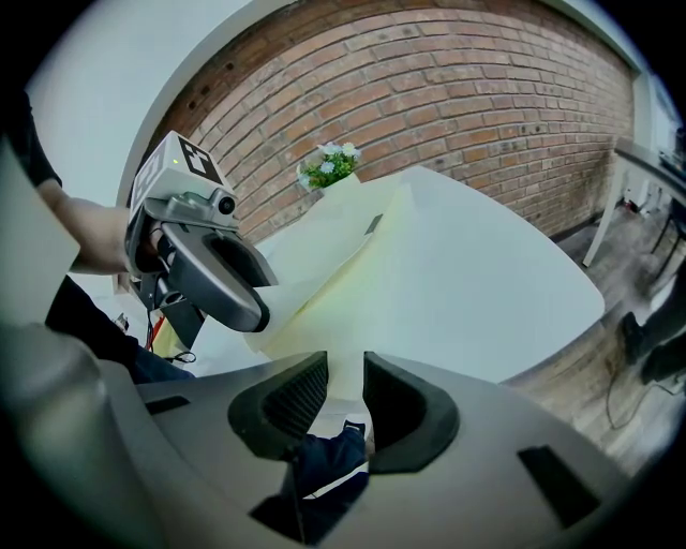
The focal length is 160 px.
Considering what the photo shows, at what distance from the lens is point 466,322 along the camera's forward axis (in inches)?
5.11

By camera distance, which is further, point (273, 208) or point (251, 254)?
point (273, 208)

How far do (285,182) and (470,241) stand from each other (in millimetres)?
588

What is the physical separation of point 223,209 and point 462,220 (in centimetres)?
31.6

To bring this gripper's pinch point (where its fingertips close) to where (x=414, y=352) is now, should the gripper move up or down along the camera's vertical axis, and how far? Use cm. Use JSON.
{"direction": "down", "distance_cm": 2.0}

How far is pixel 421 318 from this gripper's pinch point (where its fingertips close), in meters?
0.10

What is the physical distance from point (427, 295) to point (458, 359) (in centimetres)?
7.4

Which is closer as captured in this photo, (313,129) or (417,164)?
(313,129)

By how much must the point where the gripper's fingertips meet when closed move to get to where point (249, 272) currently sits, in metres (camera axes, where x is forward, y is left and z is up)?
(0.032, 0.082, 0.054)

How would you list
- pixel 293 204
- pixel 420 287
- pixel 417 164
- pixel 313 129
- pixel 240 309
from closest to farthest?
pixel 240 309 → pixel 420 287 → pixel 313 129 → pixel 417 164 → pixel 293 204

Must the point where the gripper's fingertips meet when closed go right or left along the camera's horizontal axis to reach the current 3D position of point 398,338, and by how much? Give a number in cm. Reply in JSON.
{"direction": "right", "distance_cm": 6.1}

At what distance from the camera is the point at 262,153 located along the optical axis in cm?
45.0

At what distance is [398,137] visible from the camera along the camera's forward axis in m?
0.42

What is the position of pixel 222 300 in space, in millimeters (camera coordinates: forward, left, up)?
(85, 75, -17)

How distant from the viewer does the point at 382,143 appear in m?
0.44

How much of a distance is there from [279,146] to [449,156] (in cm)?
59.5

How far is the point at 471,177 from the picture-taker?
486 millimetres

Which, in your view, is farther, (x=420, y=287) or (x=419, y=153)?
(x=419, y=153)

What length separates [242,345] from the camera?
25.9 cm

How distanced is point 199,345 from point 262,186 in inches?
22.32

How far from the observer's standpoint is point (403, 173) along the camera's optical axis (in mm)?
475

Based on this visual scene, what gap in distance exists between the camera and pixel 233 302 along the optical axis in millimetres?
87

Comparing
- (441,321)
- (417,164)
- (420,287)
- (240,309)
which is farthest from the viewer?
(417,164)

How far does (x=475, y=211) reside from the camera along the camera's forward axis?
214mm

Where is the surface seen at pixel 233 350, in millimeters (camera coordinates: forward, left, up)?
(264, 218, -149)

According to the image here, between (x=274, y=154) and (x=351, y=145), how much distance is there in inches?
11.13

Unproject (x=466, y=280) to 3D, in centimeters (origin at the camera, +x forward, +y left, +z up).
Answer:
(15.6, -13.6, -0.7)
